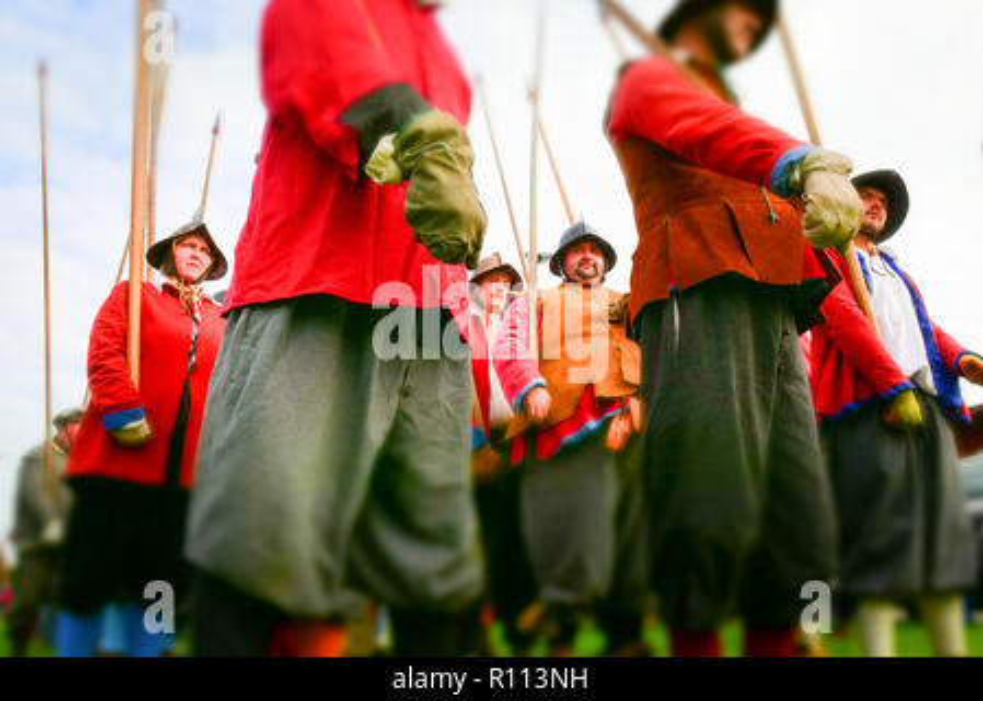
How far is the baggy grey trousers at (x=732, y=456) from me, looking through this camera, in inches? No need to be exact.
Looking through the camera, the baggy grey trousers at (x=732, y=456) is about 88 in away.

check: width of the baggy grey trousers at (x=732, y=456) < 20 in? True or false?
true

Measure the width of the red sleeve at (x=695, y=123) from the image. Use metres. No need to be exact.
From the image, the width of the red sleeve at (x=695, y=123) is estimated at 0.16 m.

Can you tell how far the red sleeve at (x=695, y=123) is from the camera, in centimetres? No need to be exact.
The red sleeve at (x=695, y=123) sits 230 cm from the camera.

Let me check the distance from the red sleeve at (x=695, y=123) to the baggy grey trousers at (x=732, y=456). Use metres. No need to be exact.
Going straight from the red sleeve at (x=695, y=123) to the baggy grey trousers at (x=732, y=456) covers 0.77 m.

